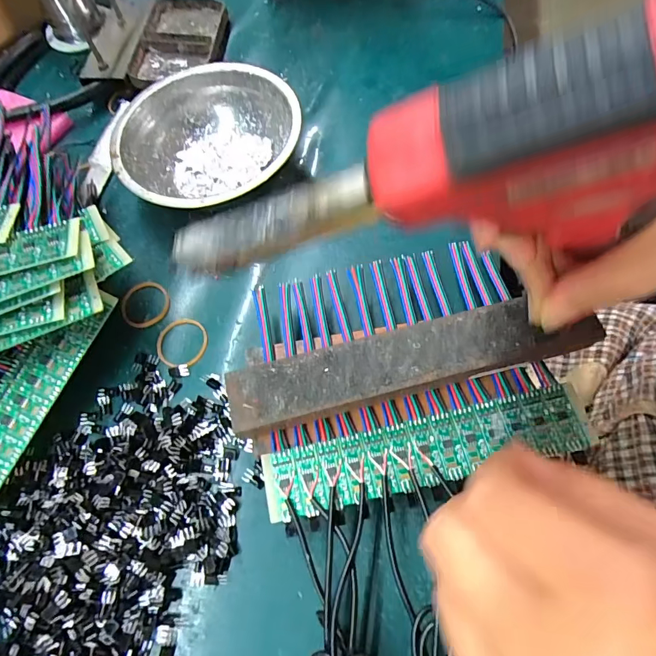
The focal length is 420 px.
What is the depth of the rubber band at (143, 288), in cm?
27.8
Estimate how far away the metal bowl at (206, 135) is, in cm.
30.0
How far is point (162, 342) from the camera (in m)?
0.263
